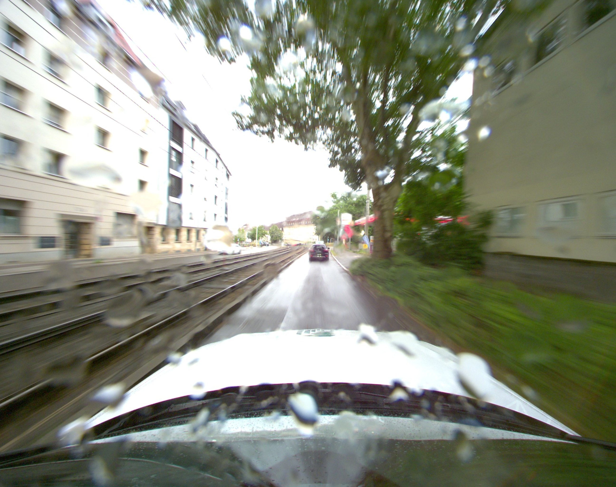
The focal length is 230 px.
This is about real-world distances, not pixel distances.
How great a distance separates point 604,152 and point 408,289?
22.5ft

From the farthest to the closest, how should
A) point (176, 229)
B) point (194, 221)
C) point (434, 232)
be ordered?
point (194, 221) → point (176, 229) → point (434, 232)

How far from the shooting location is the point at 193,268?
13.4 meters

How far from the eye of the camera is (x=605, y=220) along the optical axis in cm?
632

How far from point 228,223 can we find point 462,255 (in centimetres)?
4890

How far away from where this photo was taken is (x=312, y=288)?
7512mm

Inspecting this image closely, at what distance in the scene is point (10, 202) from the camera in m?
12.6

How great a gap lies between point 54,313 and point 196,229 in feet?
97.8

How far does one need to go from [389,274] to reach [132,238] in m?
23.4

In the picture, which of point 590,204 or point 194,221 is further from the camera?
point 194,221

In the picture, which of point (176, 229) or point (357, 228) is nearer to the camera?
point (176, 229)

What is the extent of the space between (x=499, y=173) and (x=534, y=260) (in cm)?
440

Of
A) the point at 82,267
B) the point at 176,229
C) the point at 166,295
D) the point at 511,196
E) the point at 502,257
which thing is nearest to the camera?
the point at 166,295

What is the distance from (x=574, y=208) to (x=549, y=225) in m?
0.80

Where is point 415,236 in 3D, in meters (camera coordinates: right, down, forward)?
(6.59, -0.34, 14.68)

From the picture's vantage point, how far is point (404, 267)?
7.02 metres

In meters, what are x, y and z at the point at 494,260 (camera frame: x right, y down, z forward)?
(6.54, 0.63, 8.28)

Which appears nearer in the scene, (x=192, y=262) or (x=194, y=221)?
(x=192, y=262)

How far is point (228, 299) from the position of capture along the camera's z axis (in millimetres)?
6344

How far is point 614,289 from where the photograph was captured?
501 centimetres

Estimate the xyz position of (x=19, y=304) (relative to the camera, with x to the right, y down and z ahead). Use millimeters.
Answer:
(-6970, 1475, 5494)

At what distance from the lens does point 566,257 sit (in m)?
5.96

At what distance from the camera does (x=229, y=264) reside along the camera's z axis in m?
15.7
